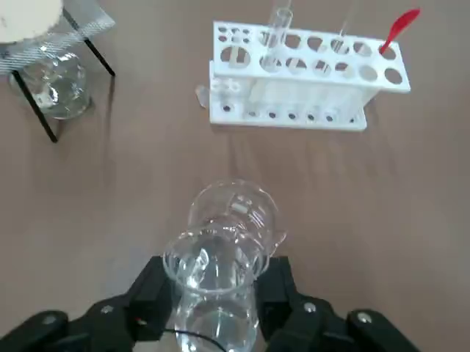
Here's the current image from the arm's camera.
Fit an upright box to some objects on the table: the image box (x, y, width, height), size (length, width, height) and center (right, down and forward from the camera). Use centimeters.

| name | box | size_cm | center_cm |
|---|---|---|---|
| white test tube rack | [209, 21, 202, 110] | [22.0, 7.0, 9.9] | [7.9, -11.3, 35.3] |

